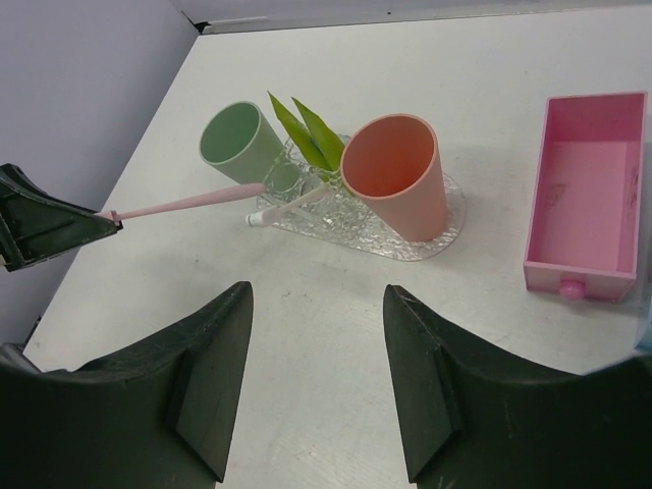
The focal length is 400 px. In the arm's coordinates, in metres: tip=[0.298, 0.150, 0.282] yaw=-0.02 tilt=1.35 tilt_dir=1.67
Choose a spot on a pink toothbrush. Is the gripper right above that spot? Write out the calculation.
Pink toothbrush: pixel (248, 191)
Where the gripper would land: (452, 381)
Error right in the picture ≈ -0.165 m
Error up in the picture ≈ 0.187 m
Picture right, in the arm's axes = (cos(yaw), sin(yaw)) = (cos(-0.02), sin(-0.02)) = (1.000, -0.020)
Picture up, in the arm's axes = (-sin(yaw), cos(yaw)) = (0.020, 1.000)
Move = error right × picture right + error up × picture up = -0.165 × (1.000, -0.020) + 0.187 × (0.020, 1.000) = (-0.161, 0.190) m
Goal = tip + move = (0.298, 0.150) + (-0.161, 0.190) = (0.137, 0.340) m
Distance to move = √((-0.161)² + 0.190²) = 0.249 m
Lined up (within 0.02 m)? 0.249 ≥ 0.02, so no
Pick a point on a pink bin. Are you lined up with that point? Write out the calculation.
Pink bin: pixel (583, 239)
Where the gripper would land: (452, 381)
Error right in the picture ≈ 0.136 m
Error up in the picture ≈ 0.118 m
Picture right, in the arm's axes = (cos(yaw), sin(yaw)) = (cos(-0.02), sin(-0.02)) = (1.000, -0.020)
Picture up, in the arm's axes = (-sin(yaw), cos(yaw)) = (0.020, 1.000)
Move = error right × picture right + error up × picture up = 0.136 × (1.000, -0.020) + 0.118 × (0.020, 1.000) = (0.138, 0.115) m
Goal = tip + move = (0.298, 0.150) + (0.138, 0.115) = (0.436, 0.265) m
Distance to move = √(0.138² + 0.115²) = 0.180 m
Lined up (within 0.02 m)? 0.180 ≥ 0.02, so no
